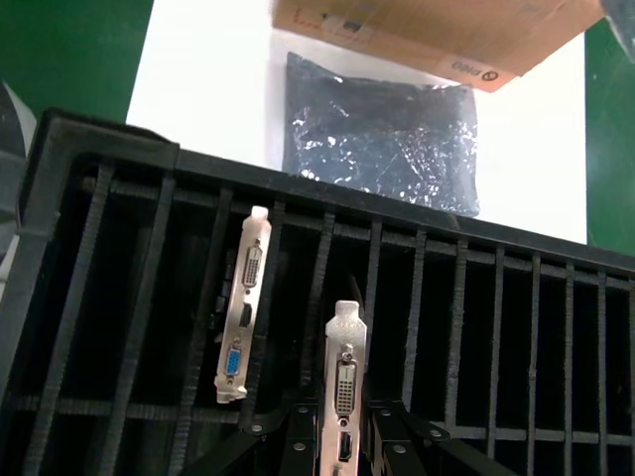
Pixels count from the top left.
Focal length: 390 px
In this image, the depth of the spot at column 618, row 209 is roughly 1582 mm.
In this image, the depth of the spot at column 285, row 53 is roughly 445 mm.
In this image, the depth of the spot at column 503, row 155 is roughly 510 mm.
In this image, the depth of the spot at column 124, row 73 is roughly 1036 mm.
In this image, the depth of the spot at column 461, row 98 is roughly 464 mm.
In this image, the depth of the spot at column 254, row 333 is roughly 244 mm.
